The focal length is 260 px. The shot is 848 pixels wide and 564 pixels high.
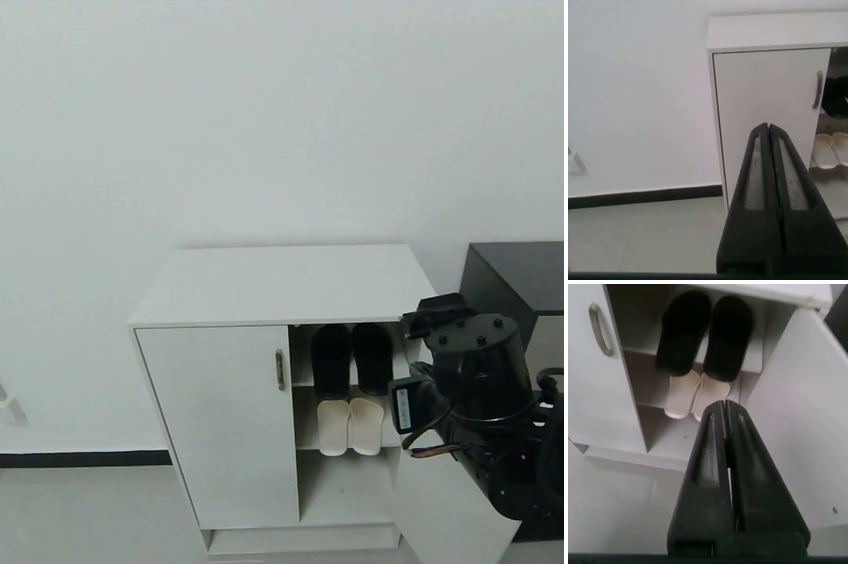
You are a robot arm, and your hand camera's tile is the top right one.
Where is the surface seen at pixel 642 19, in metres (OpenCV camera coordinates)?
(-0.160, -0.300, 0.673)

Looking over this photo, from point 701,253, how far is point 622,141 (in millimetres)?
471

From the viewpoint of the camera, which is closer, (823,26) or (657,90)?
(823,26)

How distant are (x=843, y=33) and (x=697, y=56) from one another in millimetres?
386

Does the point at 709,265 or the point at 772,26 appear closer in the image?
the point at 772,26

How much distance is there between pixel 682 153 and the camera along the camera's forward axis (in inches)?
36.79

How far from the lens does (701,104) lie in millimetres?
810

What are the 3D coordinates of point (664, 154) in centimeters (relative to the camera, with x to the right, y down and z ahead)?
(-14.8, 5.1, 93.7)

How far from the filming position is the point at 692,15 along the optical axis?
66.0 cm

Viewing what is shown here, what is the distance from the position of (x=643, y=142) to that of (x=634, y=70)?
25.6 centimetres

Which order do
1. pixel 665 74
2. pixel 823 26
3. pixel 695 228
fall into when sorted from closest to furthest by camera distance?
pixel 823 26, pixel 665 74, pixel 695 228

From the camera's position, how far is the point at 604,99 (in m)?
0.81

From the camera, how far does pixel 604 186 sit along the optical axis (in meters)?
1.04

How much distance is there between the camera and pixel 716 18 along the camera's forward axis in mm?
635

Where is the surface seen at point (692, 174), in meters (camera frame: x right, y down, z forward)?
(-0.054, 0.133, 0.999)

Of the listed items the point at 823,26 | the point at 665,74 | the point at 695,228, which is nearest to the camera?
the point at 823,26

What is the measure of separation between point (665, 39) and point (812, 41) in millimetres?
403

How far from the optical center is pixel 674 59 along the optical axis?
2.386 feet

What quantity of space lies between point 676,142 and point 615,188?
333 millimetres

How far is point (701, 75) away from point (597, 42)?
27.7 cm

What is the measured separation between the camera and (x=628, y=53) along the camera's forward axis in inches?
28.56

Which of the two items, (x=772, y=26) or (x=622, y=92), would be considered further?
(x=622, y=92)

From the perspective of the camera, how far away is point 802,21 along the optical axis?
543 millimetres
